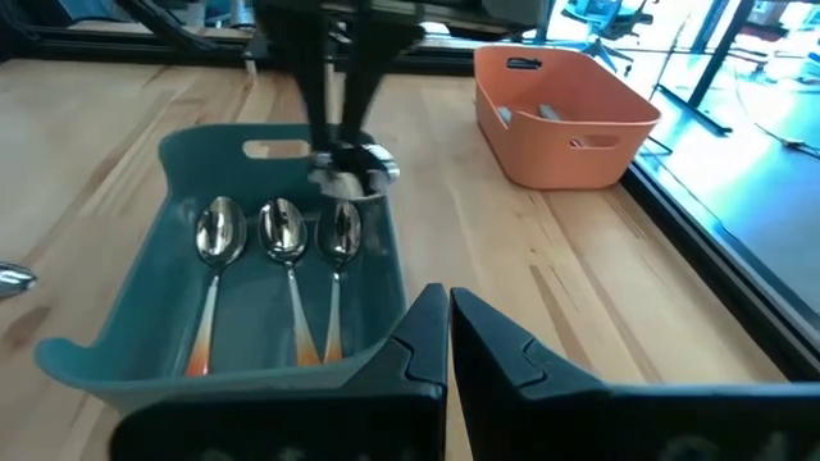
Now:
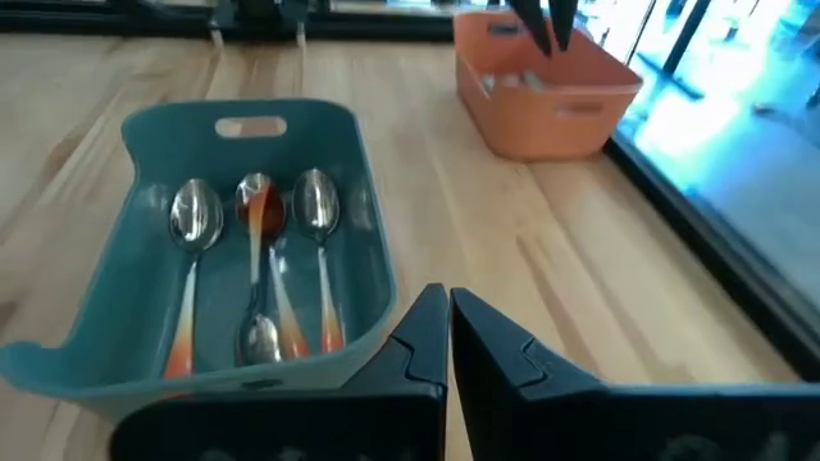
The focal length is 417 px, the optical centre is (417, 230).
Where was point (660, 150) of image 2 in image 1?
[681, 183]
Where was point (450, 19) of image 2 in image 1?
[472, 54]
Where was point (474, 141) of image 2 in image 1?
[491, 169]
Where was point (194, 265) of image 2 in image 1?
[216, 278]
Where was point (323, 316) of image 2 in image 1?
[335, 331]
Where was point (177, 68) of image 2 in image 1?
[212, 94]
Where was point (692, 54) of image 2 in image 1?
[717, 89]
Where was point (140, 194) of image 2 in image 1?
[171, 208]
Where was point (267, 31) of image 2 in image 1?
[297, 61]
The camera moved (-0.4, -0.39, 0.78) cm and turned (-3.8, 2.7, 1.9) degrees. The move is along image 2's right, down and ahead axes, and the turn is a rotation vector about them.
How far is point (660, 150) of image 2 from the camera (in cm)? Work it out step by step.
Same point in image 1: (681, 183)
Lens distortion: small
Without the rotation = (681, 183) rotated by (3.8, -2.7, -1.9) degrees = (655, 148)
Parallax in x = 655 - 660 = -5 px, too small to triangulate
Estimated depth ≈ 213.9 cm
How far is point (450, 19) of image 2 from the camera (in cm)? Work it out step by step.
Same point in image 1: (472, 54)
Lens distortion: small
Without the rotation = (472, 54) rotated by (3.8, -2.7, -1.9) degrees = (447, 20)
Parallax in x = 447 - 450 = -3 px, too small to triangulate
Estimated depth ≈ 63.6 cm
